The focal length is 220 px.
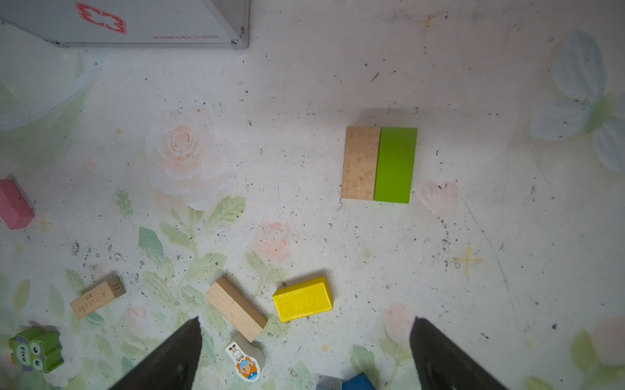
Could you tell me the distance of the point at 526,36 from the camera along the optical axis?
18.7cm

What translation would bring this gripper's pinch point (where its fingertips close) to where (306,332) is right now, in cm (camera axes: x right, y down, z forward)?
(0.1, 8.6, 15.8)

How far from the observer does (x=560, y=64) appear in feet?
0.606

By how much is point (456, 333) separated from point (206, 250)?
0.938 ft

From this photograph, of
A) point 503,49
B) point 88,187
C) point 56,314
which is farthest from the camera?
point 56,314

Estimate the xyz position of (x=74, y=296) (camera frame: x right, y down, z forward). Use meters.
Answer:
(-0.330, 0.120, 0.311)

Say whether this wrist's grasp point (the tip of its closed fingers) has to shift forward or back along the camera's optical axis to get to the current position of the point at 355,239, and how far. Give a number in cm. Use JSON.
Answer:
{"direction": "forward", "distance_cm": 13.6}

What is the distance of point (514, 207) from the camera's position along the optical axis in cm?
20.2

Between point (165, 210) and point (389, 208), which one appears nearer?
point (389, 208)

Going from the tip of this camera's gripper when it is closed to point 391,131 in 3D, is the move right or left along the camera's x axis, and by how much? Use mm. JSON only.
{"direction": "right", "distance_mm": 73}

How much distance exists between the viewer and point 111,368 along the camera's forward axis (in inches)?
12.32

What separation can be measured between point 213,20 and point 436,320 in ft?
1.111

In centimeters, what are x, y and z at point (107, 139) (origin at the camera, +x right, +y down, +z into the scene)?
(-24.8, -7.9, 27.2)

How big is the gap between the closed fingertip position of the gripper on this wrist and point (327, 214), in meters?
0.147

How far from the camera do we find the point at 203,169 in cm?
25.3

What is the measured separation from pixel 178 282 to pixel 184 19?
0.864 feet

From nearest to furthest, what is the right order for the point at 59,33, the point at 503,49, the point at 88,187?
the point at 503,49
the point at 59,33
the point at 88,187

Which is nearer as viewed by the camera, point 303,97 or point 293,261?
point 303,97

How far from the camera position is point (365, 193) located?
0.195 m

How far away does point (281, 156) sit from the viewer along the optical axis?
23.5 centimetres

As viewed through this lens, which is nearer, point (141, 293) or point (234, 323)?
point (234, 323)

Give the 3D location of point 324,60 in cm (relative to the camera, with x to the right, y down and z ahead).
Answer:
(1.8, -13.5, 21.7)

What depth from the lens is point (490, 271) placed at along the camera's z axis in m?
0.211

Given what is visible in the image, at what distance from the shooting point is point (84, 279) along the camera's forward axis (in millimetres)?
304

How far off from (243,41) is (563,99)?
0.292 m

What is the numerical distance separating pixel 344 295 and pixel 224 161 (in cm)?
19.3

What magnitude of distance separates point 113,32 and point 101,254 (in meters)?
0.250
